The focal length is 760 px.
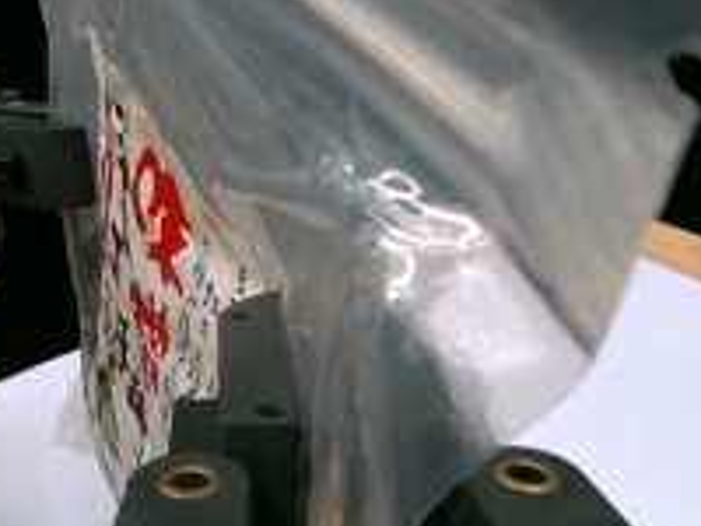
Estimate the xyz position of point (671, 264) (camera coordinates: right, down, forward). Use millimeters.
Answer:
(221, 3, 570)

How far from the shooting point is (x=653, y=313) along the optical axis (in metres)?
0.51

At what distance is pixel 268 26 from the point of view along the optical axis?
9.4cm

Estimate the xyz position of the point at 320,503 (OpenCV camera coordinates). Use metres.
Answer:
(-0.003, 0.027, 0.083)

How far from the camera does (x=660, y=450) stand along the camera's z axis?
0.41 m

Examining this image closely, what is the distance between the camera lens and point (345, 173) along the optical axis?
88mm

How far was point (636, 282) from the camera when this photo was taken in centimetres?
54.3

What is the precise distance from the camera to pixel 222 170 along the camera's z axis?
11.3cm

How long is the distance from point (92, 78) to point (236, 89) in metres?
0.09

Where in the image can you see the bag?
(411, 145)

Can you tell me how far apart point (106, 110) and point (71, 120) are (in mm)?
35

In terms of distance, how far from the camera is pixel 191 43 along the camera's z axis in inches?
4.43

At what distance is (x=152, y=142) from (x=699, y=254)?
0.52m

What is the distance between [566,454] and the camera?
1.348 ft

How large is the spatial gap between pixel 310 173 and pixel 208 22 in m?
0.03

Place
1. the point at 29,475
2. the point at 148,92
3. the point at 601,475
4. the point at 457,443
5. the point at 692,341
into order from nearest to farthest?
the point at 457,443
the point at 148,92
the point at 601,475
the point at 29,475
the point at 692,341

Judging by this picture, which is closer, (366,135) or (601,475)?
(366,135)

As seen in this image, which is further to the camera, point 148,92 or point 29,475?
point 29,475
